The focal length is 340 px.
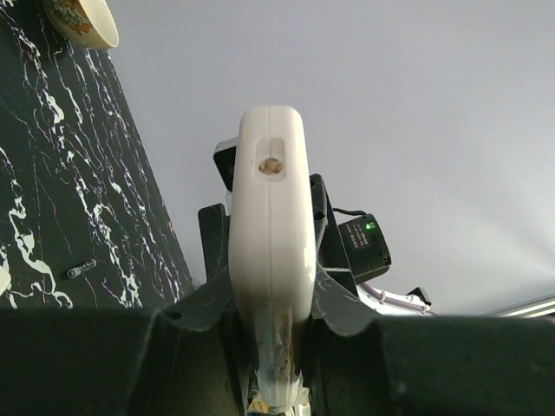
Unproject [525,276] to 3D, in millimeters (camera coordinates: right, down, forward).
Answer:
(612, 163, 830)

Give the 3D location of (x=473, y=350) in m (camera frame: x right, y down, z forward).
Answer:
(0.019, 0.013, 0.032)

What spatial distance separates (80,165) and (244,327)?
0.455 m

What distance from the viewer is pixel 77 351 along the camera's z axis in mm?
32

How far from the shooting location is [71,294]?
358 mm

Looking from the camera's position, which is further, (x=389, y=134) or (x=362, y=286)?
(x=389, y=134)

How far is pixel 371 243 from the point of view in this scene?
0.323 meters

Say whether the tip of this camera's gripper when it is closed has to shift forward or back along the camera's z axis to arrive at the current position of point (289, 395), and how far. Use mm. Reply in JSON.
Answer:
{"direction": "back", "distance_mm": 48}

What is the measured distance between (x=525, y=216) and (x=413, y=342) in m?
0.962

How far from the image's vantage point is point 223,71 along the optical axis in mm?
732

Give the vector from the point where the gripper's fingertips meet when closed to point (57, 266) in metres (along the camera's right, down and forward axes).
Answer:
(-0.229, 0.039, 0.201)

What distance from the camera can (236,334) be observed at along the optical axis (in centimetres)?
8.0

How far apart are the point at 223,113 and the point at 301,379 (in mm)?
713

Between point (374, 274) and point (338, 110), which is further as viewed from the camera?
point (338, 110)

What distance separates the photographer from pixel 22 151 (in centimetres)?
34.9

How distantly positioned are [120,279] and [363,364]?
1.590 feet

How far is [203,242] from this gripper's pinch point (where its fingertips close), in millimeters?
118

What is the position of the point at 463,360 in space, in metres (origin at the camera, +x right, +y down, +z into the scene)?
(0.017, 0.014, 0.031)

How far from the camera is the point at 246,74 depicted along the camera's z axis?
73.4 centimetres

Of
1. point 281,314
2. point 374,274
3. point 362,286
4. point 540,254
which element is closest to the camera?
point 281,314

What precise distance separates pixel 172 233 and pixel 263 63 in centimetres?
41.4

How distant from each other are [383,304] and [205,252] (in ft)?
0.961

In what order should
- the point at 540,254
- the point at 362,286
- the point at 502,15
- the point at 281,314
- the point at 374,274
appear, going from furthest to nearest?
1. the point at 540,254
2. the point at 502,15
3. the point at 362,286
4. the point at 374,274
5. the point at 281,314

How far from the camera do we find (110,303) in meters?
0.422

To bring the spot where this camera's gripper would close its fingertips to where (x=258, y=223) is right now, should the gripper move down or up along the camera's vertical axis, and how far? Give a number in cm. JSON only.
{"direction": "up", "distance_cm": 1.7}

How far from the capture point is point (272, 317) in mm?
67
